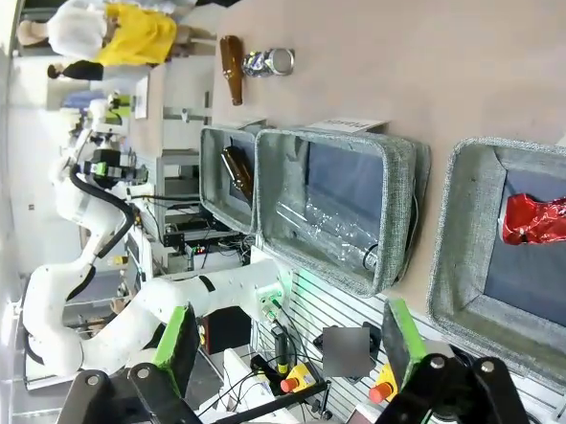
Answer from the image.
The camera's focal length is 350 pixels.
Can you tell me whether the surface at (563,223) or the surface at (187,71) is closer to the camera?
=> surface at (563,223)
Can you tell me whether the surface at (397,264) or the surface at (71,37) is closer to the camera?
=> surface at (397,264)
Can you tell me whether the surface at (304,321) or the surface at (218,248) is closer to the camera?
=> surface at (304,321)
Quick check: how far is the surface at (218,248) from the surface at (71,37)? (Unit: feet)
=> 6.1
